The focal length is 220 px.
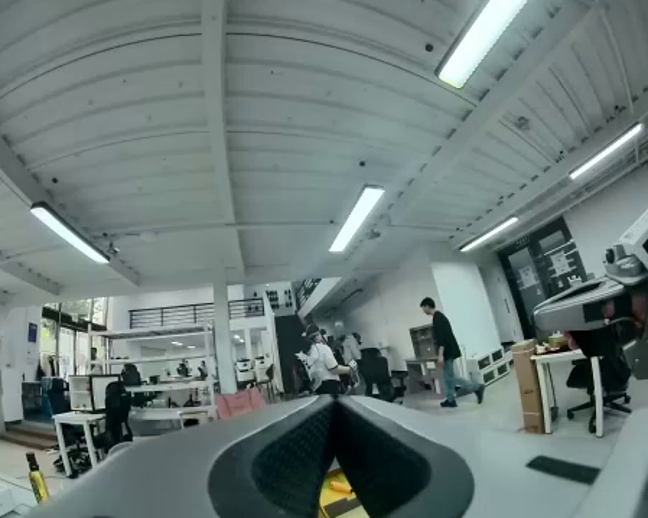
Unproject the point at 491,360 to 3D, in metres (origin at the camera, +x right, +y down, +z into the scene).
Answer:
(3.043, 1.760, 3.083)

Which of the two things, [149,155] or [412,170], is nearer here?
[149,155]

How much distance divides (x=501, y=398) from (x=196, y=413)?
443.0 centimetres

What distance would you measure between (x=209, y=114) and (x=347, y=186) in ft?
5.126

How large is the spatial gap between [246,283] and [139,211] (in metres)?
2.150

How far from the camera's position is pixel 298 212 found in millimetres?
2736

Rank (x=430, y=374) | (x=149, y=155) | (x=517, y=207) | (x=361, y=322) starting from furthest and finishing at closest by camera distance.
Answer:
1. (x=361, y=322)
2. (x=430, y=374)
3. (x=517, y=207)
4. (x=149, y=155)

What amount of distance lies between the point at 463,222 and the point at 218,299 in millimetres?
4569

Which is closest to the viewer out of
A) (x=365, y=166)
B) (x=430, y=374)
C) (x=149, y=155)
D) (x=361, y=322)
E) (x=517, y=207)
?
(x=149, y=155)

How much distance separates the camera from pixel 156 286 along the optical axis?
3306mm

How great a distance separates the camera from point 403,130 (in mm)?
1809

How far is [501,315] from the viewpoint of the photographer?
4259 millimetres

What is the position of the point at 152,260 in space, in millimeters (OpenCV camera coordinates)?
(-2705, -44, 2988)

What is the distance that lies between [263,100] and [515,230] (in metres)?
5.461

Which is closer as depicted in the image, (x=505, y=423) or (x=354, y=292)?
(x=505, y=423)

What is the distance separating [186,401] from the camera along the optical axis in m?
3.664

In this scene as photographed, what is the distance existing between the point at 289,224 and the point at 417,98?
6.358 ft

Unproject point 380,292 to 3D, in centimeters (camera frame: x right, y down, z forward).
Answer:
(141.5, 82.2, 532.9)

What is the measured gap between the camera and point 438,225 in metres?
3.609

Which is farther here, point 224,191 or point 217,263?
point 217,263

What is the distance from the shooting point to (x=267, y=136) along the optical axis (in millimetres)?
1696

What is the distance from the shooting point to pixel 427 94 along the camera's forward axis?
4.856 feet

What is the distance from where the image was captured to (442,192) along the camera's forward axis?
2747 mm
